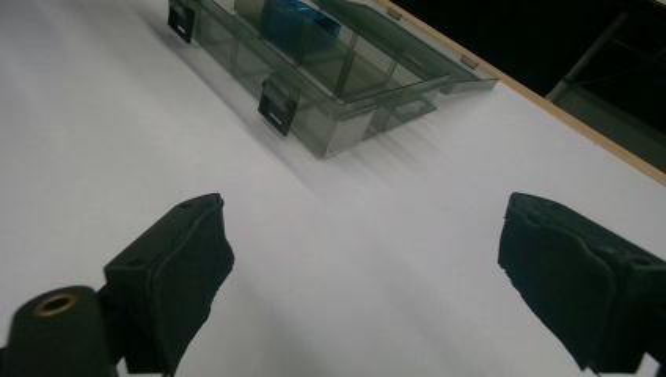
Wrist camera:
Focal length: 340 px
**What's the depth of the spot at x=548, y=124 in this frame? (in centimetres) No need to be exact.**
35 cm.

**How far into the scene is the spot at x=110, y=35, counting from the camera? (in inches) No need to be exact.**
9 in.

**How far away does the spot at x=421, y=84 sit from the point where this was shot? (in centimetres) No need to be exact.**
23 cm.

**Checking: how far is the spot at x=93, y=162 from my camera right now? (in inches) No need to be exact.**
6 in.

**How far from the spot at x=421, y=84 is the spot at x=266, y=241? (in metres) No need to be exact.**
0.15 m.

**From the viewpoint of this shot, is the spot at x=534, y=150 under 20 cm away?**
No.

